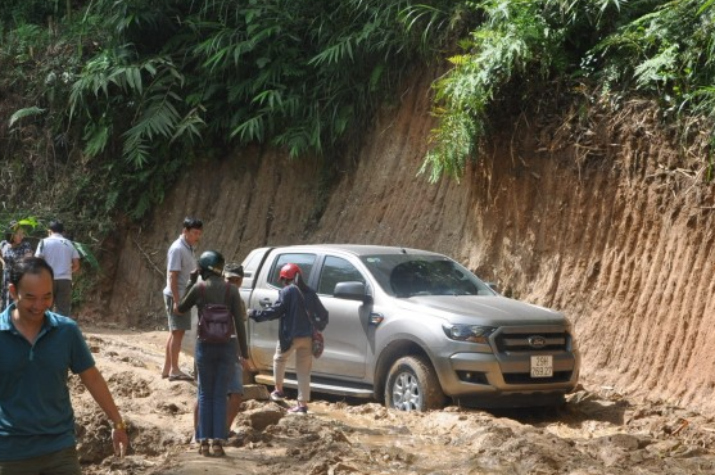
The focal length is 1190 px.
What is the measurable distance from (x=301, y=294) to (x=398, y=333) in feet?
3.91

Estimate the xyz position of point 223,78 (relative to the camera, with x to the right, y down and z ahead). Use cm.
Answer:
(-243, -288, 2162)

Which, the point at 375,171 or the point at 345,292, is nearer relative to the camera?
the point at 345,292

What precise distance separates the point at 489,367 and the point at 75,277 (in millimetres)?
12046

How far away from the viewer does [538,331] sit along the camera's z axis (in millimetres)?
11827

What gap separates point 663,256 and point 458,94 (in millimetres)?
3652

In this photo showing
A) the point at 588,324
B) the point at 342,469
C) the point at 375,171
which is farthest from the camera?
the point at 375,171

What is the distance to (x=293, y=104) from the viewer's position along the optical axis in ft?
65.7

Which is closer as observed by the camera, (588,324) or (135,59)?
(588,324)

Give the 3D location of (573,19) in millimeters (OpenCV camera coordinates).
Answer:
(2765, -2794, 15445)

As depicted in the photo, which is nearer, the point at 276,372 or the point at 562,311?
the point at 276,372

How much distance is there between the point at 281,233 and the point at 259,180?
1344 millimetres

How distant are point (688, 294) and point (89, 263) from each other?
12.3 metres

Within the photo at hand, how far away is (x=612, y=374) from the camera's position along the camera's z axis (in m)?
13.9

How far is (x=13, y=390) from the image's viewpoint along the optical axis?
18.8 ft

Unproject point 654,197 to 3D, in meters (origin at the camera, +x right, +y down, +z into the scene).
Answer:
(3.52, -0.48, 14.32)

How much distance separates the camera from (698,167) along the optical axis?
1379 cm

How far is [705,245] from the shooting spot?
44.1 ft

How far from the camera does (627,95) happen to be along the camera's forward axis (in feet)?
49.2

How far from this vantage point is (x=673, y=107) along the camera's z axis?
14111mm

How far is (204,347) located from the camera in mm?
9479

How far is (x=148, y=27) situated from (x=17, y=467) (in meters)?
17.3

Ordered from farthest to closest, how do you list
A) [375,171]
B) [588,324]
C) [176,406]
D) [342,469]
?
[375,171], [588,324], [176,406], [342,469]
